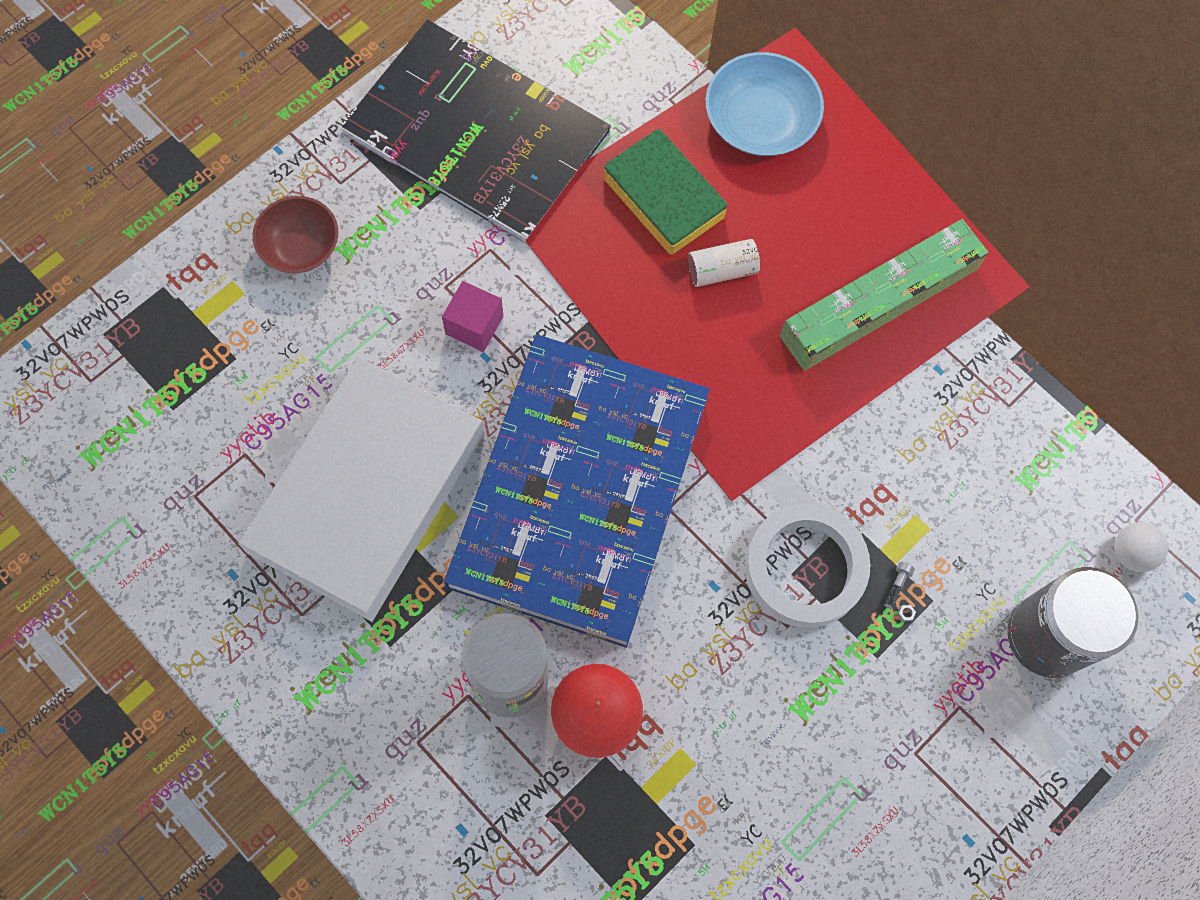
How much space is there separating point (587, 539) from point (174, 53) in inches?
51.44

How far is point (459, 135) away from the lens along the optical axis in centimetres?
132.2

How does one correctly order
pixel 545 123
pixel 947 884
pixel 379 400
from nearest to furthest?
1. pixel 947 884
2. pixel 379 400
3. pixel 545 123

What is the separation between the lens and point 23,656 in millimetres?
1792

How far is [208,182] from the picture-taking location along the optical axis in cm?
201.9

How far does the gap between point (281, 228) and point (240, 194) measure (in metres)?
0.06

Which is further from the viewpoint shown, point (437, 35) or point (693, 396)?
point (437, 35)

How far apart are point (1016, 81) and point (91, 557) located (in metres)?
1.10

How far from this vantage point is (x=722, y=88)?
4.397 ft

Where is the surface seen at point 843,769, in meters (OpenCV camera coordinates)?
(0.206, 0.270, 1.151)

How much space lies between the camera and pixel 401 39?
210.5cm

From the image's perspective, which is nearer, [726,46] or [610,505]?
[610,505]

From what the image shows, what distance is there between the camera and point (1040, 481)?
4.057 ft

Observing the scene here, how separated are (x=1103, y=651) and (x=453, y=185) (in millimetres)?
716

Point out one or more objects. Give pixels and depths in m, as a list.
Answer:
- battery [724, 262]: 1.260 m
- bolt [899, 582]: 1.192 m

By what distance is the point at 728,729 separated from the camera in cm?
115.9

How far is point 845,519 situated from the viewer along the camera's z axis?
3.922 feet

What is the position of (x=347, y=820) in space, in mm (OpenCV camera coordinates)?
(-209, 307, 1128)
